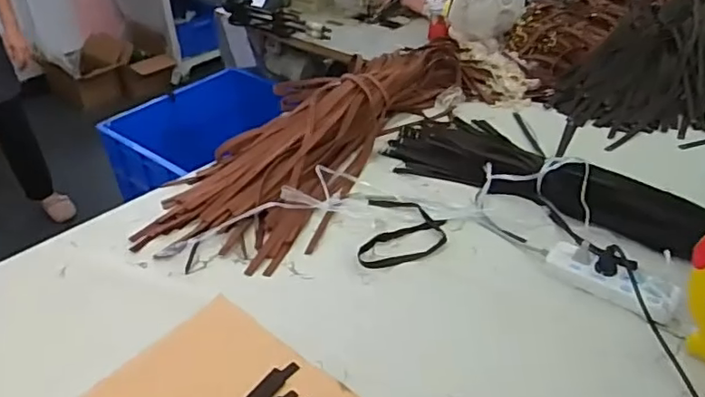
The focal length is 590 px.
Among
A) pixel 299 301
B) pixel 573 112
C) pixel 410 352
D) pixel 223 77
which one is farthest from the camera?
pixel 223 77

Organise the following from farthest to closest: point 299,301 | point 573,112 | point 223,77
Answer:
1. point 223,77
2. point 573,112
3. point 299,301

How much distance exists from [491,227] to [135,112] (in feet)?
4.392

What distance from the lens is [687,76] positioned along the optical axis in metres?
1.452

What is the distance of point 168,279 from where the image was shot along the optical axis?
3.393 ft

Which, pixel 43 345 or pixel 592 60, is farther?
pixel 592 60

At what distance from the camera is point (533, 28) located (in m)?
1.653

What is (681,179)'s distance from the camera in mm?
1227

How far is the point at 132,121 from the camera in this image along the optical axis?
1947 millimetres

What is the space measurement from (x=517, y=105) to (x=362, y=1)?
826 millimetres

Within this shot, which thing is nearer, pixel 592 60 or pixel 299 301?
pixel 299 301

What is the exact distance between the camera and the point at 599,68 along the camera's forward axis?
1.495 metres

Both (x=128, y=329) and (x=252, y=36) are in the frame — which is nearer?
(x=128, y=329)

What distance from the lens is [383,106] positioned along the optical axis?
137.1cm

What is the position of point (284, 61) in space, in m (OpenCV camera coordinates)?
(-0.253, -0.508, 2.170)

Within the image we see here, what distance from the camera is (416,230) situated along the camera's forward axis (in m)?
1.098

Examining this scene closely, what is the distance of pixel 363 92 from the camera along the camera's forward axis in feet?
4.386

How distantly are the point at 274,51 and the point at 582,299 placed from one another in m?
1.606

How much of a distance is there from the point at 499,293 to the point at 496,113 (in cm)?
67.0

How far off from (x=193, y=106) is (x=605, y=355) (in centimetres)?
167.8

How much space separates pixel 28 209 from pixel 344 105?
169.8cm

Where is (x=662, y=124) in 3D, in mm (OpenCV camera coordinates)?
(726, -173, 1371)

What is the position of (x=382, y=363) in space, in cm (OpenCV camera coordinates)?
(4.5, 24.6, 87.8)
